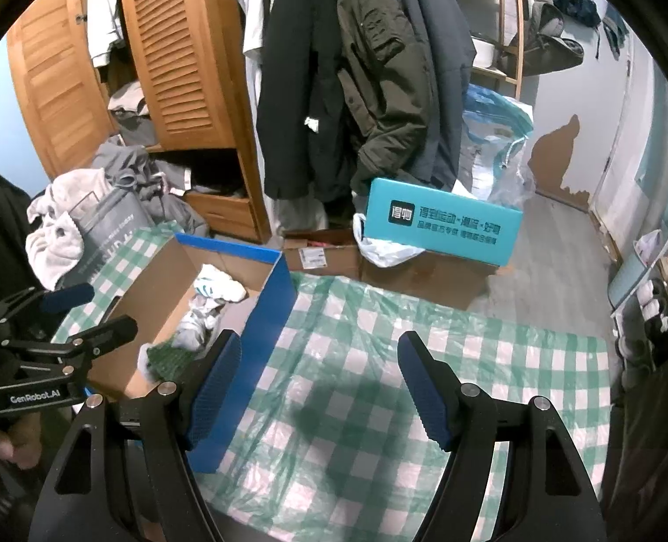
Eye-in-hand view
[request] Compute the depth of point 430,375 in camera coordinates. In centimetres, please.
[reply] 8.4cm
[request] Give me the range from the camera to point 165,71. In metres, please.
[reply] 0.552m
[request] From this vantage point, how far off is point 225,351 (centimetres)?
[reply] 9.5cm
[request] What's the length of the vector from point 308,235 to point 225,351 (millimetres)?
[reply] 851mm
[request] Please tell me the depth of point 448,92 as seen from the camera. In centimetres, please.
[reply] 39.0cm
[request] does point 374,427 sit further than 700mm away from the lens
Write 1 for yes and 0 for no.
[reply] 0
